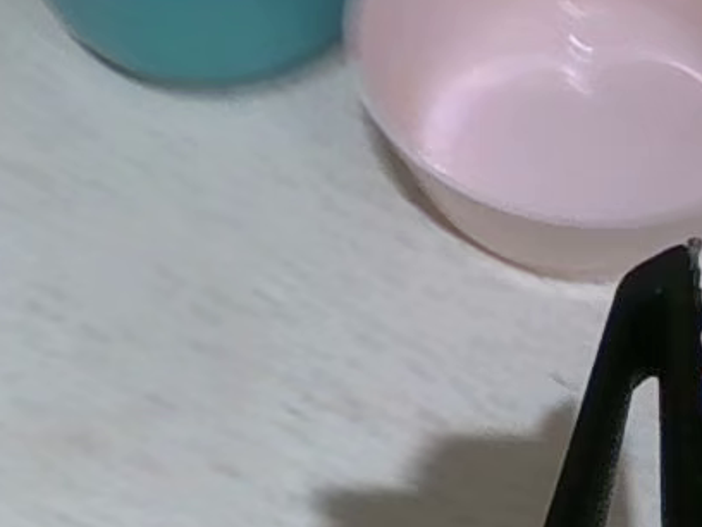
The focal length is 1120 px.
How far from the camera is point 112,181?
0.325 m

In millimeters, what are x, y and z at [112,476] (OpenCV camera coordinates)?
(-56, 52, 286)

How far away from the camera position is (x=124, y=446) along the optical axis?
28.9cm

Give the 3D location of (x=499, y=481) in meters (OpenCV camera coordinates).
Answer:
(0.037, 0.053, 0.271)

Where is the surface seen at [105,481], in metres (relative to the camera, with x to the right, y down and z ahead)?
(-0.057, 0.053, 0.285)

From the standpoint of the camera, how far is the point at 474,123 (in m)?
0.323

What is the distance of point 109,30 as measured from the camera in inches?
12.69

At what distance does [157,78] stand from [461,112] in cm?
8.6

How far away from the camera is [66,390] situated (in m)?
0.298

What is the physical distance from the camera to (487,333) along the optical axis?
0.291 metres

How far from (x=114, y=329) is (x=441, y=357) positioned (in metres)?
0.083

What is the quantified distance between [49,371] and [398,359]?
8.7 cm

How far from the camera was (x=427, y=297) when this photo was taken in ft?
0.979

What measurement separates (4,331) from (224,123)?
0.266 feet

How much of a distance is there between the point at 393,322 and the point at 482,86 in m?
0.080

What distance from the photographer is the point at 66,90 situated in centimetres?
34.2

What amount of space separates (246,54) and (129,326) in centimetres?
8.2

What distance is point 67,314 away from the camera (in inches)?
12.09
